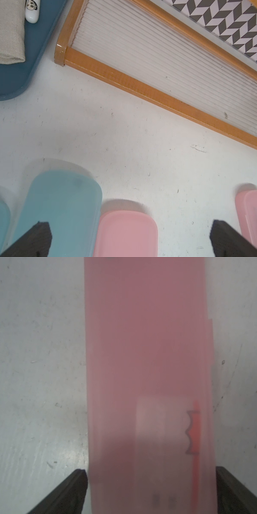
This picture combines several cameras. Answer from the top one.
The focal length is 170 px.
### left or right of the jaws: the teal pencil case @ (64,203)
Left, that's it.

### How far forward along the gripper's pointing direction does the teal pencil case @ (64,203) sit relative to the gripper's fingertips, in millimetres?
Around 70 millimetres forward.

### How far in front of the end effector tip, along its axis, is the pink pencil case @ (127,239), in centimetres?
About 6.5 centimetres, forward only.

